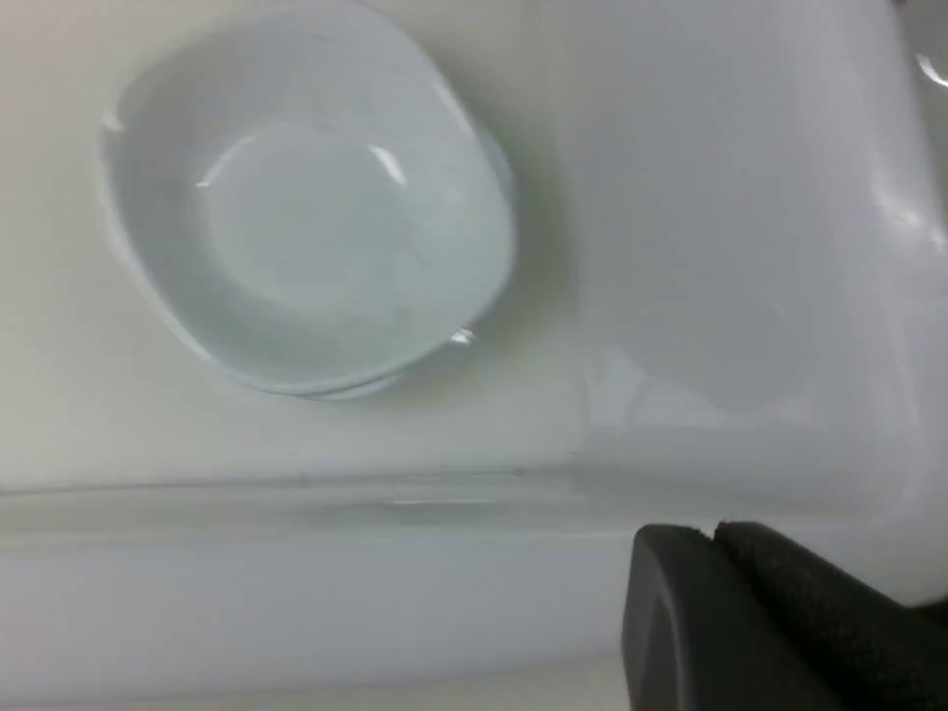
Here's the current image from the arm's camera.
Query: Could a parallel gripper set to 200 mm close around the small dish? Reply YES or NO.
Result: YES
